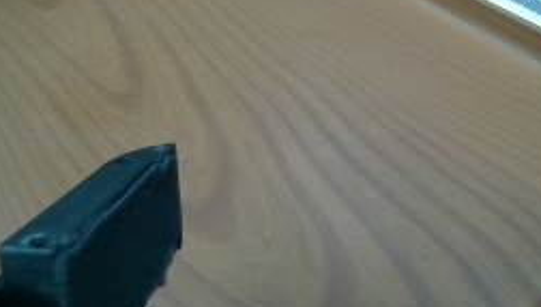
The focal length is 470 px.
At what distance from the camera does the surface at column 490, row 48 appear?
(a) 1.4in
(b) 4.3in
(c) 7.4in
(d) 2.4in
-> (c)
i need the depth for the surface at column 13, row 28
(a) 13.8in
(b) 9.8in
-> (b)
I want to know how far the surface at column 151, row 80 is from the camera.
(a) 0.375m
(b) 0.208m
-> (b)
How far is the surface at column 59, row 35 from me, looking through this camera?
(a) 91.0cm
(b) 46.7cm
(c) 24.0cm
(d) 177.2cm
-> (c)
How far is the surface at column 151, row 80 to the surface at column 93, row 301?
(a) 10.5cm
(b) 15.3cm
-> (b)
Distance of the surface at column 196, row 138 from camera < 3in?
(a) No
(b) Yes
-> (a)
